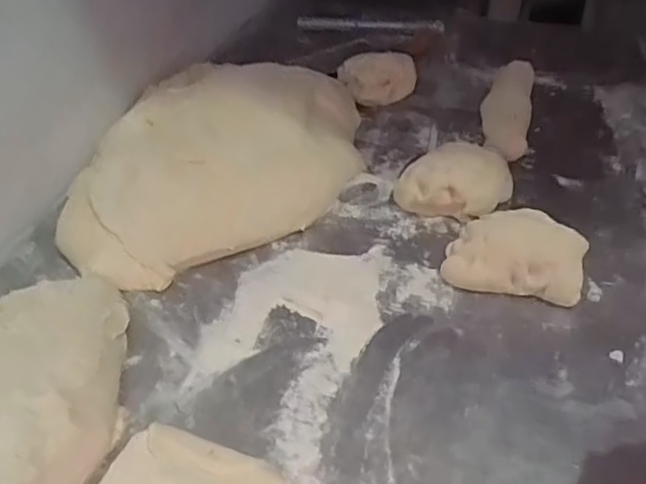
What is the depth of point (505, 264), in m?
0.618
